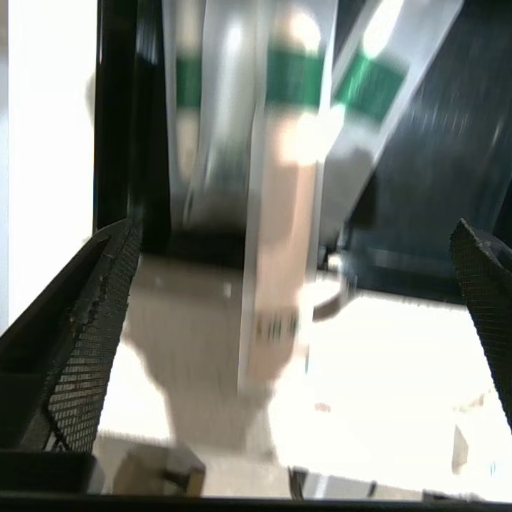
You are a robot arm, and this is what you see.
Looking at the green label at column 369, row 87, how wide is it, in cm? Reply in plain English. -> The estimated width of the green label at column 369, row 87 is 2.5 centimeters.
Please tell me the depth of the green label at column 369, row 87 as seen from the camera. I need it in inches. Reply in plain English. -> The camera sees the green label at column 369, row 87 at a depth of 8.3 inches.
